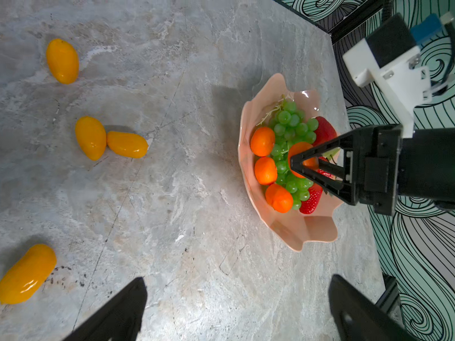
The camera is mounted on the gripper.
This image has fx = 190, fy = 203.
Q1. Relative to the gripper, is the red strawberry at pixel (308, 207) on the left?
(A) No
(B) Yes
A1. A

Q2. To grab the tangerine at pixel (262, 141), do I steer left or right?
(A) right
(B) left
A2. A

Q3. In which direction and by how much should the end effector translate sideways to align with the fruit bowl at pixel (298, 228)?
(A) 9.1 cm right
(B) 9.1 cm left
A3. A

Q4. How much up or down, in end-effector terms, separates the jaws' aim from the tangerine at pixel (262, 141)? In centimeters, please.
A4. 0.3 cm up

